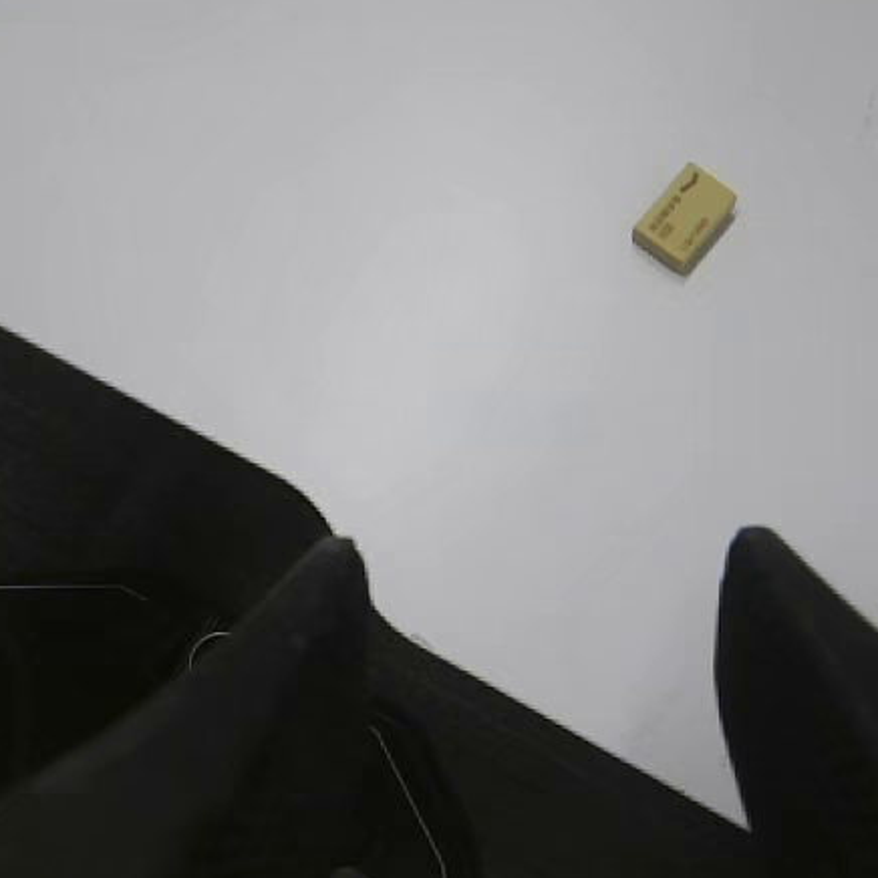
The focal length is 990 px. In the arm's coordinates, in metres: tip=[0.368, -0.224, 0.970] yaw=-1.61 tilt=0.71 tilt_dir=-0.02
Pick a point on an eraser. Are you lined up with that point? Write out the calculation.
Eraser: at (687, 220)
Spot straight below the gripper: (551, 657)
Offset right in the picture ≈ 0.047 m
Offset up in the picture ≈ 0.140 m
Picture right, in the arm's axes = (cos(yaw), sin(yaw)) = (cos(-1.61), sin(-1.61)) = (-0.039, -0.999)
Picture up, in the arm's axes = (-sin(yaw), cos(yaw)) = (0.999, -0.039)
Move = offset right · picture right + offset up · picture up = 0.047 · (-0.039, -0.999) + 0.140 · (0.999, -0.039) = (0.138, -0.052) m
Target = tip + move = (0.368, -0.224) + (0.138, -0.052) = (0.506, -0.276) m
Distance to move = √(0.138² + (-0.052)²) = 0.147 m
Lined up (within 0.02 m)? 0.147 ≥ 0.02, so no
